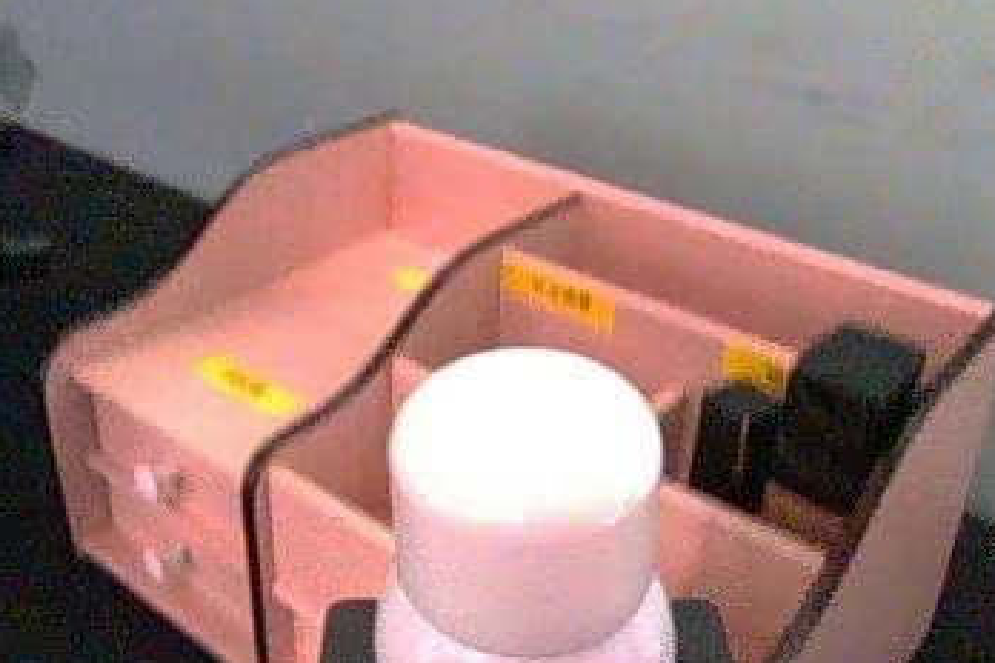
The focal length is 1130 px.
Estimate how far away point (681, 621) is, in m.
0.151
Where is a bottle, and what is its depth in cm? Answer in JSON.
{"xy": [524, 618], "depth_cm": 13.0}
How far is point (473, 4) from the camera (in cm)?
57.4
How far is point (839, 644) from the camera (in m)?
0.307
